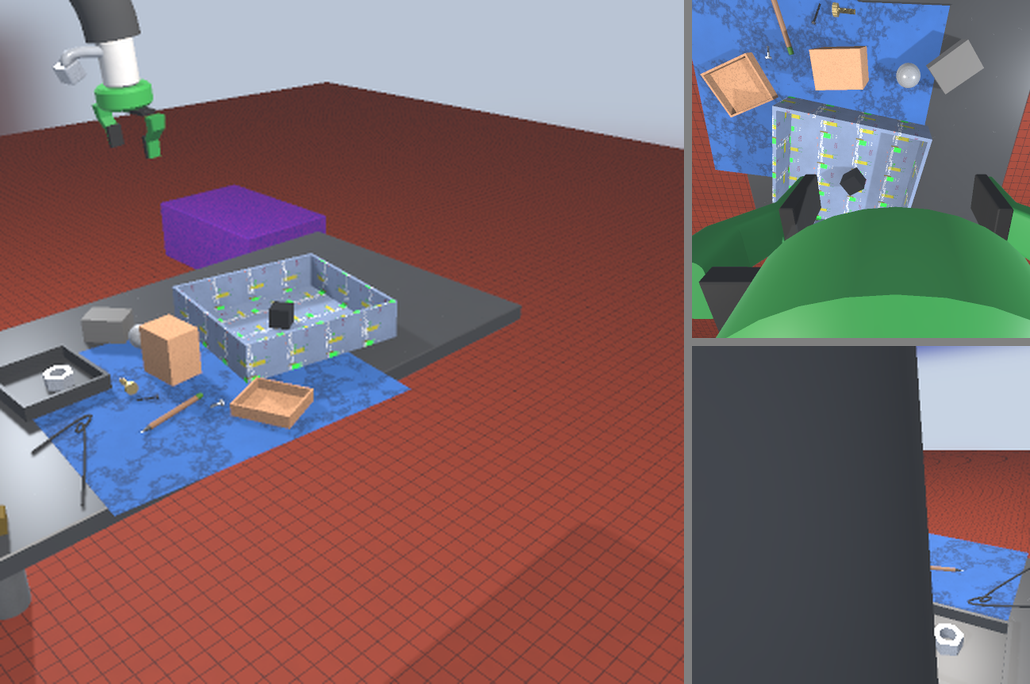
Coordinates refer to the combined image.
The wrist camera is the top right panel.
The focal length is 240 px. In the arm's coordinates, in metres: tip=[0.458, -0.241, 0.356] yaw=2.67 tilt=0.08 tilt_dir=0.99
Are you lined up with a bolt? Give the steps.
Bolt: at (840, 10)
Spot straight below the gripper: (897, 82)
Offset right in the image ~ -0.086 m
Offset up in the image ~ 0.110 m
Image right, in the arm's axes = (cos(yaw), sin(yaw)) = (cos(2.67), sin(2.67)) = (-0.891, 0.454)
Image up, in the arm's axes = (-sin(yaw), cos(yaw)) = (-0.454, -0.891)
Move = offset right * image right + offset up * image up = -0.086 * (-0.891, 0.454) + 0.110 * (-0.454, -0.891) = (0.027, -0.137) m
New position = tip + move = (0.458, -0.241) + (0.027, -0.137) = (0.485, -0.378) m
Length of the move = sqrt(0.027**2 + (-0.137)**2) = 0.140 m
Lined up (within 0.02 m)? 0.140 >= 0.02, so no
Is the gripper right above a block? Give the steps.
Block: at (955, 66)
Spot straight below the gripper: (897, 82)
Offset right in the image ~ 0.089 m
Offset up in the image ~ 0.033 m
Image right, in the arm's axes = (cos(yaw), sin(yaw)) = (cos(2.67), sin(2.67)) = (-0.891, 0.454)
Image up, in the arm's axes = (-sin(yaw), cos(yaw)) = (-0.454, -0.891)
Move = offset right * image right + offset up * image up = 0.089 * (-0.891, 0.454) + 0.033 * (-0.454, -0.891) = (-0.094, 0.011) m
New position = tip + move = (0.458, -0.241) + (-0.094, 0.011) = (0.364, -0.230) m
Length of the move = sqrt((-0.094)**2 + 0.011**2) = 0.095 m
Lined up (within 0.02 m)? 0.095 >= 0.02, so no
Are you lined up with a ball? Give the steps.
Ball: at (908, 76)
Spot straight below the gripper: (897, 82)
Offset right in the image ~ 0.017 m
Offset up in the image ~ 0.019 m
Image right, in the arm's axes = (cos(yaw), sin(yaw)) = (cos(2.67), sin(2.67)) = (-0.891, 0.454)
Image up, in the arm's axes = (-sin(yaw), cos(yaw)) = (-0.454, -0.891)
Move = offset right * image right + offset up * image up = 0.017 * (-0.891, 0.454) + 0.019 * (-0.454, -0.891) = (-0.024, -0.009) m
New position = tip + move = (0.458, -0.241) + (-0.024, -0.009) = (0.434, -0.250) m
Length of the move = sqrt((-0.024)**2 + (-0.009)**2) = 0.026 m
Lined up (within 0.02 m)? 0.026 >= 0.02, so no
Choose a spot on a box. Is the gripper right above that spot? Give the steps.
Box: at (839, 68)
Spot straight below the gripper: (897, 82)
Offset right in the image ~ -0.080 m
Offset up in the image ~ 0.034 m
Image right, in the arm's axes = (cos(yaw), sin(yaw)) = (cos(2.67), sin(2.67)) = (-0.891, 0.454)
Image up, in the arm's axes = (-sin(yaw), cos(yaw)) = (-0.454, -0.891)
Move = offset right * image right + offset up * image up = -0.080 * (-0.891, 0.454) + 0.034 * (-0.454, -0.891) = (0.056, -0.067) m
New position = tip + move = (0.458, -0.241) + (0.056, -0.067) = (0.514, -0.308) m
Length of the move = sqrt(0.056**2 + (-0.067)**2) = 0.087 m
Lined up (within 0.02 m)? 0.087 >= 0.02, so no
